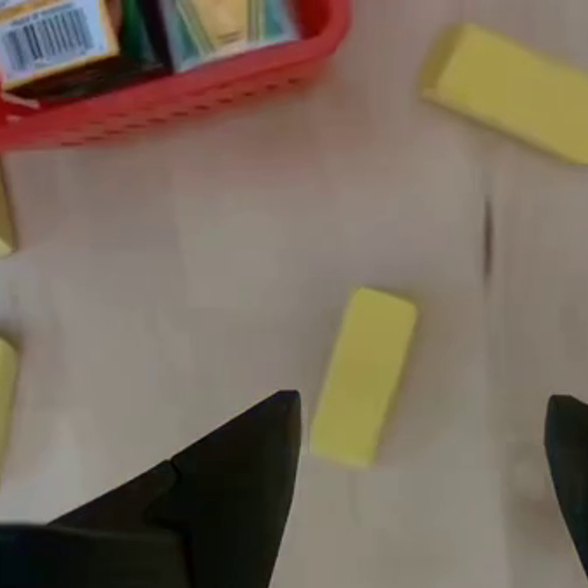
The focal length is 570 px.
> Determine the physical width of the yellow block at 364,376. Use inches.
Just about 1 inch.
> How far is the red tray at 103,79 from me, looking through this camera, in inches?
Roughly 7 inches.
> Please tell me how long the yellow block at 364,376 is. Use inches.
It comes to about 2 inches.
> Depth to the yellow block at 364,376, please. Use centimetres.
The depth is 18 centimetres.
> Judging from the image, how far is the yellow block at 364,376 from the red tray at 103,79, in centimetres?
About 12 centimetres apart.
